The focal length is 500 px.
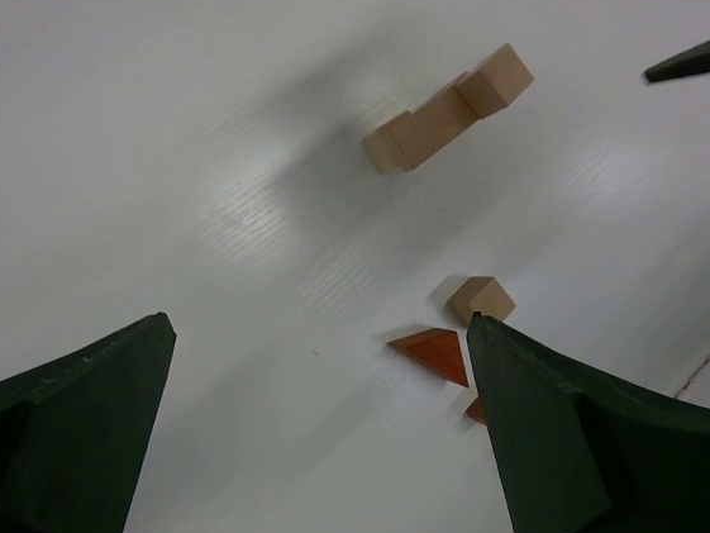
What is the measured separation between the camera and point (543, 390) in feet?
0.316

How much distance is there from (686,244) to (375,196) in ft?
1.016

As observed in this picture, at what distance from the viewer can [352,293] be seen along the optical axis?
352 millimetres

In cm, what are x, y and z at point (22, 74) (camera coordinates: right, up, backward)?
(-19.8, 11.5, -28.6)

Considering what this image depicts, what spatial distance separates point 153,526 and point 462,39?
40.8cm

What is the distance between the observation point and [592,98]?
0.430 meters

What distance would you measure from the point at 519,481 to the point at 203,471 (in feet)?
0.846

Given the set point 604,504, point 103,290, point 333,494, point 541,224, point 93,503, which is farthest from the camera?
point 541,224

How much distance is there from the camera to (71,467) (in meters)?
0.095

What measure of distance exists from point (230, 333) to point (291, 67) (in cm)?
18.7

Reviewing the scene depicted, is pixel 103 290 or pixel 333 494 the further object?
pixel 333 494

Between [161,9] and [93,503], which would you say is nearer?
[93,503]

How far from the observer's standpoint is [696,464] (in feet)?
0.181

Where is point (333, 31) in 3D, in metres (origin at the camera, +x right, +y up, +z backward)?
(-0.016, 0.169, -0.353)

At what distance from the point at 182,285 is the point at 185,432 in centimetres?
9.4

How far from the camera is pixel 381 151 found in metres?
0.344

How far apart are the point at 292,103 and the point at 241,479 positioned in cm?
25.6

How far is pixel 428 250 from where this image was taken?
1.225 ft

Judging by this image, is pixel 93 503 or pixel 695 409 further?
pixel 93 503

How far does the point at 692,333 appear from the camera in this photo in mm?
461

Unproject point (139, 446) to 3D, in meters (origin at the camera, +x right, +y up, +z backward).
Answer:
(-0.056, -0.047, -0.127)

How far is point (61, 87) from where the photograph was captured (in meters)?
0.293

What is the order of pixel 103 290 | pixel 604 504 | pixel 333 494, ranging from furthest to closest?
pixel 333 494, pixel 103 290, pixel 604 504
